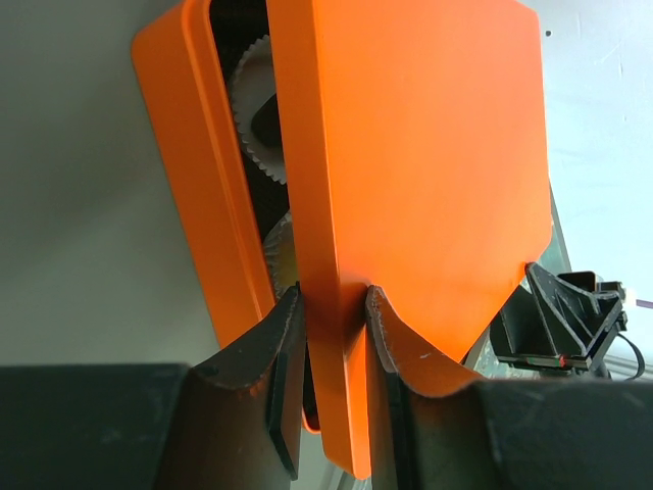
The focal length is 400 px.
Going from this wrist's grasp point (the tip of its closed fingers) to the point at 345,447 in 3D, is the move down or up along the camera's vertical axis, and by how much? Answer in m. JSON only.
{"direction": "down", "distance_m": 0.058}

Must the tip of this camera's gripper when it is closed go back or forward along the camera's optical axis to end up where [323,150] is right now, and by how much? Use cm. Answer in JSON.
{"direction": "back", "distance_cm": 3.3}

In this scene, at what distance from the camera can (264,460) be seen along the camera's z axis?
0.223 ft

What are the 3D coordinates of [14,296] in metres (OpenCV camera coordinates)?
(-0.122, 0.020, 0.151)

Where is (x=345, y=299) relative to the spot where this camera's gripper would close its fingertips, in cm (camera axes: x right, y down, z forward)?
(0.4, -0.2, -1.9)

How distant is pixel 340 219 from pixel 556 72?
490 millimetres

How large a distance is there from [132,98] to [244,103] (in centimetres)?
5.2

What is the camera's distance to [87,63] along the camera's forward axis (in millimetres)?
161

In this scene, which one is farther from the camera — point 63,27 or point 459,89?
point 459,89

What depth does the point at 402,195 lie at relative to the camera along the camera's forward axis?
15.6 centimetres

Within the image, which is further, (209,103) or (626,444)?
(209,103)

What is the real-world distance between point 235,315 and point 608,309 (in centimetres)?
33.4

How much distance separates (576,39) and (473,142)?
34.5 cm

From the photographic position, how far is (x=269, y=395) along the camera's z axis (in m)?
0.071

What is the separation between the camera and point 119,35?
16.8 centimetres

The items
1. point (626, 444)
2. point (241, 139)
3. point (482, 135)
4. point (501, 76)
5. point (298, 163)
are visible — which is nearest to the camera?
point (626, 444)

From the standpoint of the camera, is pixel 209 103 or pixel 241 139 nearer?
pixel 209 103

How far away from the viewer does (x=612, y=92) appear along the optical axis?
467mm

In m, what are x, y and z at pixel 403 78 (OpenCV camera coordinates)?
(0.028, -0.064, 0.152)

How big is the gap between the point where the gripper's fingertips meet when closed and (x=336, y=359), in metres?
0.023

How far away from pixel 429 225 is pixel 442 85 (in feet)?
0.210

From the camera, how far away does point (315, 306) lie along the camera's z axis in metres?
0.134

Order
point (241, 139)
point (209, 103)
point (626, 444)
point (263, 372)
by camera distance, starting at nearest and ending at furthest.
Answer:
point (626, 444) → point (263, 372) → point (209, 103) → point (241, 139)

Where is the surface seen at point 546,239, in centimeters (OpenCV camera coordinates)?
(19.6, -0.6, 36.2)

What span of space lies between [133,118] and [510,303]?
1.055ft

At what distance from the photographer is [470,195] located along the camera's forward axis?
0.214 m

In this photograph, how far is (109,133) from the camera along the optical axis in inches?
6.66
